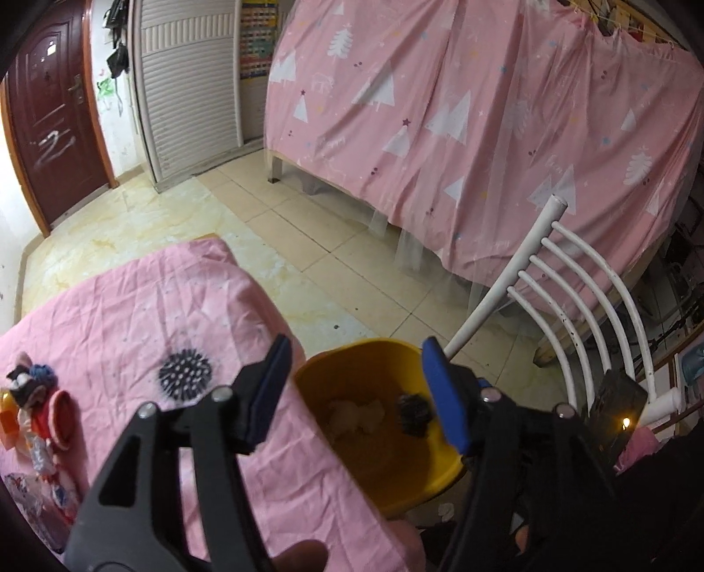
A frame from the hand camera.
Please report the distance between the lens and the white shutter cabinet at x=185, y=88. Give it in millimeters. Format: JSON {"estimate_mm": 1185}
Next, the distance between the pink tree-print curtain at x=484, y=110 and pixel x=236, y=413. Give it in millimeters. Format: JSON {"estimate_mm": 1066}
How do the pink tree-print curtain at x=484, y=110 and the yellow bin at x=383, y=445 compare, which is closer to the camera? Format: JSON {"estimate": "yellow bin"}
